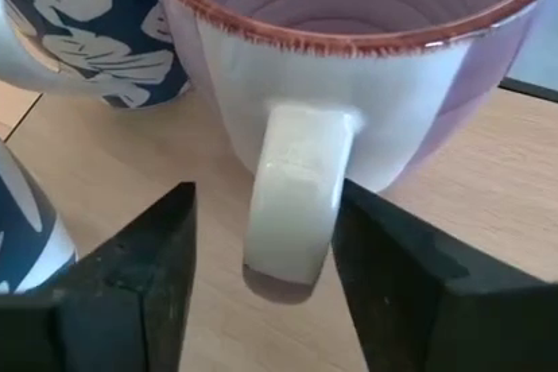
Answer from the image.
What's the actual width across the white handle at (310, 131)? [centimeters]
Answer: 1.5 cm
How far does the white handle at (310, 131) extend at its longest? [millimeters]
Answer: 38 mm
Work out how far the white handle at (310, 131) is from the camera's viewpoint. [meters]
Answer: 0.081 m
